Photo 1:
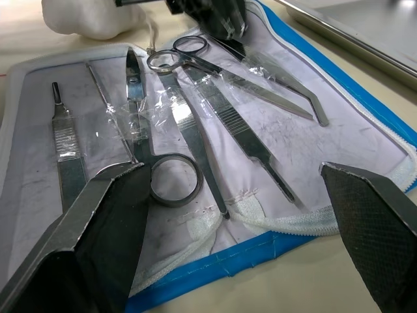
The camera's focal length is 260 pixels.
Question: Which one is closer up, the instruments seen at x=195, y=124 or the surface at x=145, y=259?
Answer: The surface at x=145, y=259 is nearer the lens.

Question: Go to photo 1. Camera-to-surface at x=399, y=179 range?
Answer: I'd estimate 0.099 metres.

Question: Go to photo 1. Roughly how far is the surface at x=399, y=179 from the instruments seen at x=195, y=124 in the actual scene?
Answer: About 0.091 metres apart.

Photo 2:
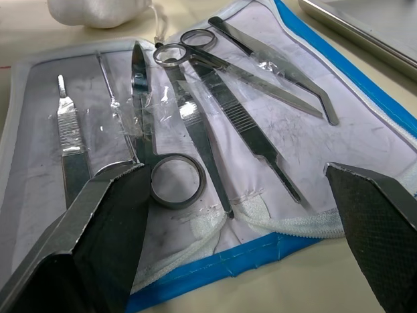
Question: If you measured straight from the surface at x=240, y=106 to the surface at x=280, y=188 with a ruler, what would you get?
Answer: About 0.049 metres.

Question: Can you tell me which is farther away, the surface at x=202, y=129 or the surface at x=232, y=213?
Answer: My answer is the surface at x=202, y=129.

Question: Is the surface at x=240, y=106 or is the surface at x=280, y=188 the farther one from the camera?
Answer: The surface at x=240, y=106.

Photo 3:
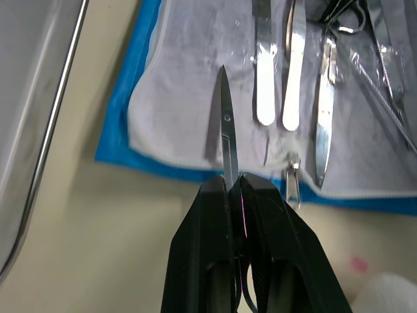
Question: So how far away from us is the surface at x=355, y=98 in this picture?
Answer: 0.155 metres.

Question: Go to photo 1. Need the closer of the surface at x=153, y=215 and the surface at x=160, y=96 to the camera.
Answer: The surface at x=153, y=215 is the nearer one.

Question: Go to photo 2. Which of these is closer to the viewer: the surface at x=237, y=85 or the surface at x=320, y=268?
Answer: I'd say the surface at x=320, y=268.

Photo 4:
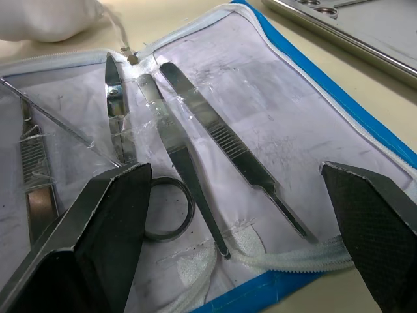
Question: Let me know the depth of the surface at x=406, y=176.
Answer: Approximately 0.095 metres.

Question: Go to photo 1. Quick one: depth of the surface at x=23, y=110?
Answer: It's roughly 0.143 metres from the lens.

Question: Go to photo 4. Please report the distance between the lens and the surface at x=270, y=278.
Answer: Close to 0.081 metres.

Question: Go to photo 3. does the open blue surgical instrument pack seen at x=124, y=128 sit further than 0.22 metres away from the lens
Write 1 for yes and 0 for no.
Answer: 0

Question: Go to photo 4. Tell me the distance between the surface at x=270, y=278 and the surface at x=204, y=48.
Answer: It's about 0.137 metres.

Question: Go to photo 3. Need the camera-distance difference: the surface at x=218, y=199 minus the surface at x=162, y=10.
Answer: Estimated -0.079 metres.

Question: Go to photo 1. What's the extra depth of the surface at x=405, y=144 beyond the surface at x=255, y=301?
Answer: It's 0.035 metres farther away.

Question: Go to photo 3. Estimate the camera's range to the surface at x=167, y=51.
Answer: It's 0.147 metres away.

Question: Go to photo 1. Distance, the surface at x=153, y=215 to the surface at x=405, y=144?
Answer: About 0.115 metres, straight-line.

